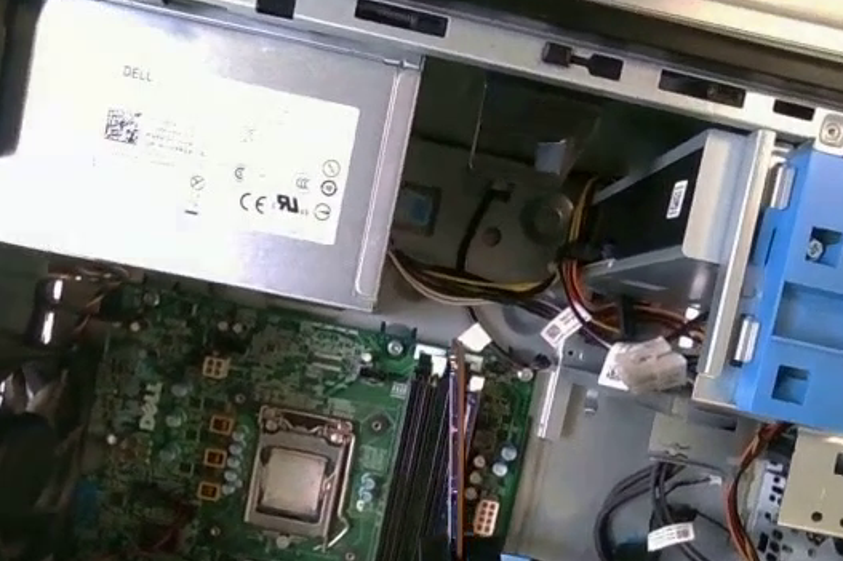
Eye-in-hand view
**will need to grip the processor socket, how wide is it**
5.1 cm.

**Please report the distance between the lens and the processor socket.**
34.1 cm.

